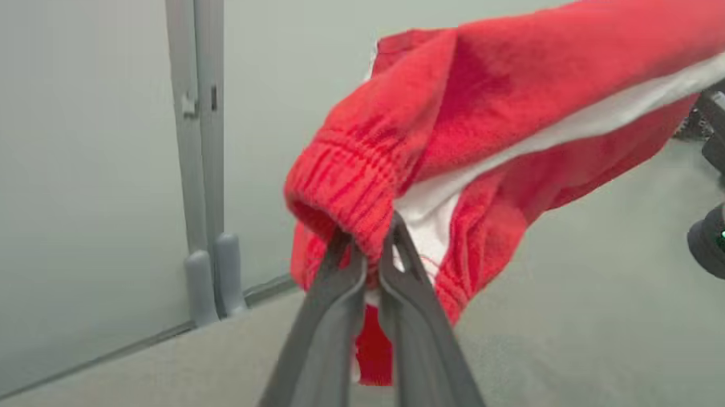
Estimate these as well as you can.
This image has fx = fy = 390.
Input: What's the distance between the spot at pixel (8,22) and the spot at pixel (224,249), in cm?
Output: 41.6
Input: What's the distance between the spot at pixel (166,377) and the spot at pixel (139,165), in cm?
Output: 29.6
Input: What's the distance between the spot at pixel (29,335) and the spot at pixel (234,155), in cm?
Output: 37.4
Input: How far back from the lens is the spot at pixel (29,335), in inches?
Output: 20.2
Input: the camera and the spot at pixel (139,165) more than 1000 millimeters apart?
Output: no
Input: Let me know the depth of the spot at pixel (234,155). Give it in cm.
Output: 58.7
